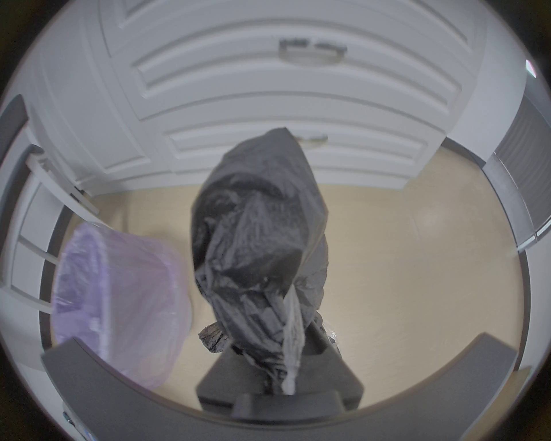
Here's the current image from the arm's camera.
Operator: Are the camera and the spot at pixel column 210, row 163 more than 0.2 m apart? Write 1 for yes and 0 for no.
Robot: 1
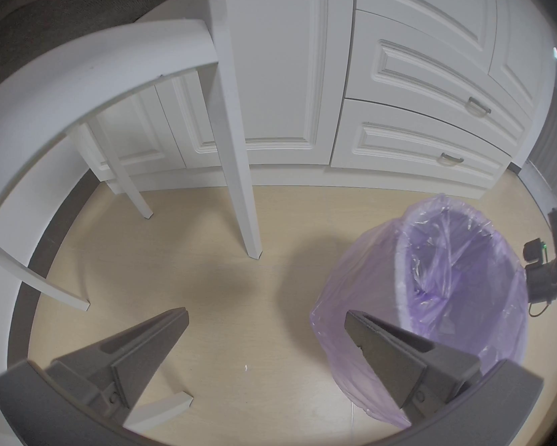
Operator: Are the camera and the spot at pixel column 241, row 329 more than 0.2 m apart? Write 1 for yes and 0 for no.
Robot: 1
